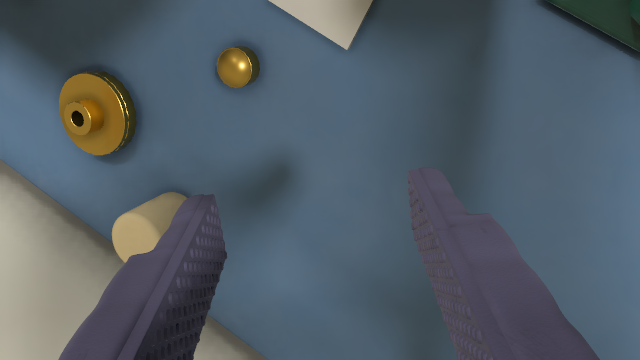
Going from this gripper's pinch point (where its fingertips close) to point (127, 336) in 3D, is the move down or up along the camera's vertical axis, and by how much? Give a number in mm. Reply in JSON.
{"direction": "down", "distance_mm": 20}

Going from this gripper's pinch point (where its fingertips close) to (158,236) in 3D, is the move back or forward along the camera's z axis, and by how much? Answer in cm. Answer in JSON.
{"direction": "forward", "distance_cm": 18.6}

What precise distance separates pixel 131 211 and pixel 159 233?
0.084ft

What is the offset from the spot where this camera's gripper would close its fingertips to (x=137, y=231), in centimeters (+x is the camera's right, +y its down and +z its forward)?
(-11.8, 2.2, 18.9)

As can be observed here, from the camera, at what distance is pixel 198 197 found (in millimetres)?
201

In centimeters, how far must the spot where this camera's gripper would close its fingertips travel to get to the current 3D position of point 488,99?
16.6

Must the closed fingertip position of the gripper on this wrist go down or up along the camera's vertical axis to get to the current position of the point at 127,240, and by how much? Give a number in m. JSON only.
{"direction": "down", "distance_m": 0.028}

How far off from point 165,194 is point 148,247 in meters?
0.049

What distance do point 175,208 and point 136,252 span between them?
0.039 metres

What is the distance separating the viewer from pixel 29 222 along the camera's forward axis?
1.570 feet

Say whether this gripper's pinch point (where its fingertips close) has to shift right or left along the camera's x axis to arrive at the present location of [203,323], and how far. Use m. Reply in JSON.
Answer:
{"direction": "left", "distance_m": 0.031}

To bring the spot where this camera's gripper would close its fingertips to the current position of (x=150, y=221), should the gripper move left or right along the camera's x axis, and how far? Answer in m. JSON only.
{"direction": "left", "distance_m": 0.108}

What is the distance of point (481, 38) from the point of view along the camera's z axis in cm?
32.4

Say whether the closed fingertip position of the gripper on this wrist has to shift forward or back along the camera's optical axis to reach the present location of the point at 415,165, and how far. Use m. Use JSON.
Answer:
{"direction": "forward", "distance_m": 0.152}

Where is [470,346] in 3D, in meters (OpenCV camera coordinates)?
(0.030, 0.033, 0.122)

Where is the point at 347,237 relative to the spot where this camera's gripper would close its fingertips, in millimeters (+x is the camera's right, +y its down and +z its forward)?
(19, 26, 185)

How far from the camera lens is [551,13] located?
0.307 metres

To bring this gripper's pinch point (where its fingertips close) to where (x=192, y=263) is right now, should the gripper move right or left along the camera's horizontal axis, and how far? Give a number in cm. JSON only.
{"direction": "left", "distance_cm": 3.3}

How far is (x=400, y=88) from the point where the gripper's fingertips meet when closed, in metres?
0.163

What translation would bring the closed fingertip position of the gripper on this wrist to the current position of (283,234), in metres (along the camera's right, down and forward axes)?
(-0.023, 0.025, 0.205)
